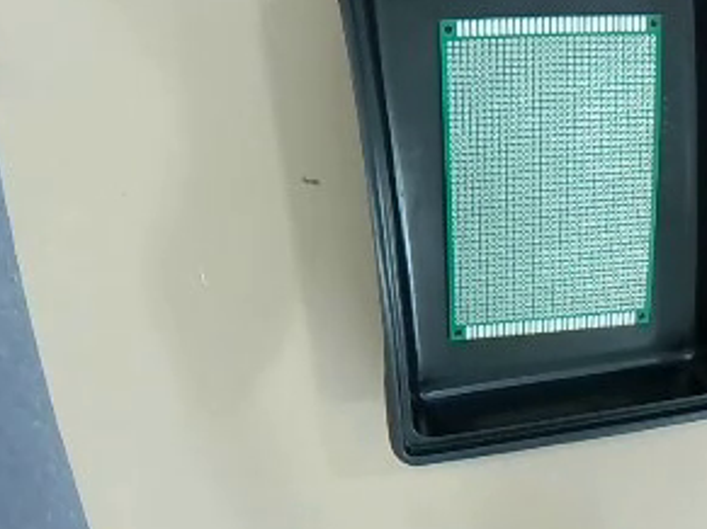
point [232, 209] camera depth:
0.311 m
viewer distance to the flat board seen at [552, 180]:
0.310 m
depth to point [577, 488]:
0.363 m
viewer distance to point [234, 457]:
0.349 m
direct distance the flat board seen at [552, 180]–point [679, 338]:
0.087 m
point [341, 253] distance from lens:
0.319 m
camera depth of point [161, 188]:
0.307 m
